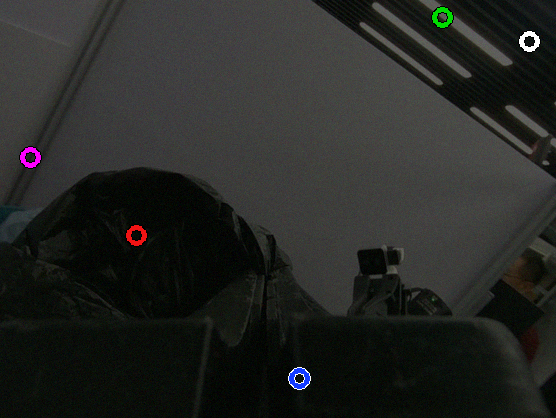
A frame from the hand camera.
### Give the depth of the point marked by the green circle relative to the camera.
115.0 inches

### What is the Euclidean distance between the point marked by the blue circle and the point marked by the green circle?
137.5 inches

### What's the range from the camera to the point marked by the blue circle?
1.2 inches

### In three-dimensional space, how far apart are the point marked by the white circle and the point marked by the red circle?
123.1 inches

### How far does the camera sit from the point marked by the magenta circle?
32.8 inches

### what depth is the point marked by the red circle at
5.6 inches

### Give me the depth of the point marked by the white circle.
98.5 inches

